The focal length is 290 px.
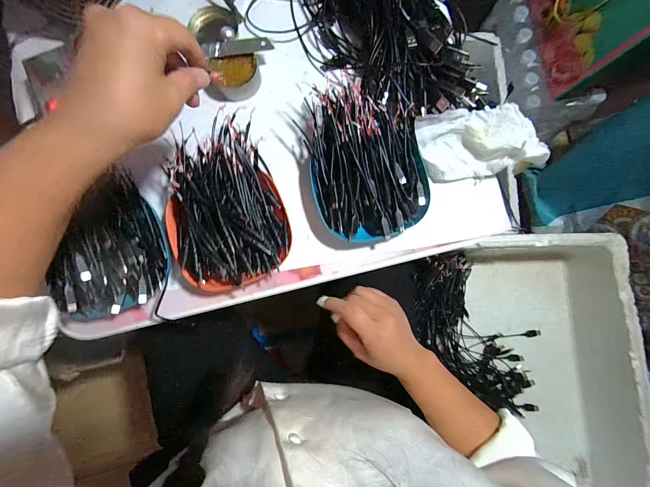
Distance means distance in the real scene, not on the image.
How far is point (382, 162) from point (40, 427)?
37.6cm

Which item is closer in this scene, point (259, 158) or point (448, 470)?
point (448, 470)

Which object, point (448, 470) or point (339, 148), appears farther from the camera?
point (339, 148)

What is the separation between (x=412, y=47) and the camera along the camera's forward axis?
35.5cm

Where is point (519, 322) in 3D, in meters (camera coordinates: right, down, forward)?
(0.470, 0.190, 0.693)

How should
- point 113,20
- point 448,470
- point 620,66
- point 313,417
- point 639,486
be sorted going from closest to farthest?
point 113,20 → point 448,470 → point 313,417 → point 639,486 → point 620,66

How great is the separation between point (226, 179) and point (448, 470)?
0.349 meters

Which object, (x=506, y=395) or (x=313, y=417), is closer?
(x=313, y=417)

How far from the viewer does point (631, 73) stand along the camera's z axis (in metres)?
0.615

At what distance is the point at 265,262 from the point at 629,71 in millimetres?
874

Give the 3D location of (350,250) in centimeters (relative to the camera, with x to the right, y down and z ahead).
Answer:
(3.4, 0.9, 37.1)

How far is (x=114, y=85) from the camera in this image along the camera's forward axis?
185 millimetres

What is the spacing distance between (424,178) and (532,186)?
1.799 feet

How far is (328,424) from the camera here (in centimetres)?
27.1

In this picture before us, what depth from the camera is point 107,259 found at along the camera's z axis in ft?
1.051

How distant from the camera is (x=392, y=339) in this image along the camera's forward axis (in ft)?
1.071

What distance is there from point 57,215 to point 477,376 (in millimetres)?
789

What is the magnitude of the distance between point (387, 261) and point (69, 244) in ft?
1.179

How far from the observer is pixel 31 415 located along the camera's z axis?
7.80 inches

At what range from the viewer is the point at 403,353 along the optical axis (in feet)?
1.099

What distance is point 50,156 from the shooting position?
174mm

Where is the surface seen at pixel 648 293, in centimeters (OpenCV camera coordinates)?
(64.9, 10.1, 57.5)

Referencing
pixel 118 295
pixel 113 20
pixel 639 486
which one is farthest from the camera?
pixel 639 486
